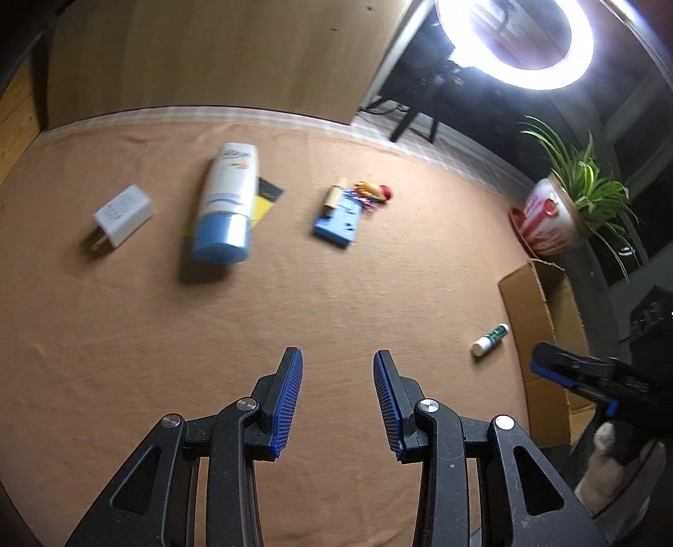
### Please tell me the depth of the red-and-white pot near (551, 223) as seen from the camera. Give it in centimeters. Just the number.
35.1

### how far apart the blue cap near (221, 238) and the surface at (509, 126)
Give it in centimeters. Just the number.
81.9

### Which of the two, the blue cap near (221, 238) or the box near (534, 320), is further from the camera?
box

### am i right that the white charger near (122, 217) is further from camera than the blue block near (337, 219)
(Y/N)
N

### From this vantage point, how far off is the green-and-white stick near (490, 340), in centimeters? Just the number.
24.7

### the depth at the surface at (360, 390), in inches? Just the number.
7.4

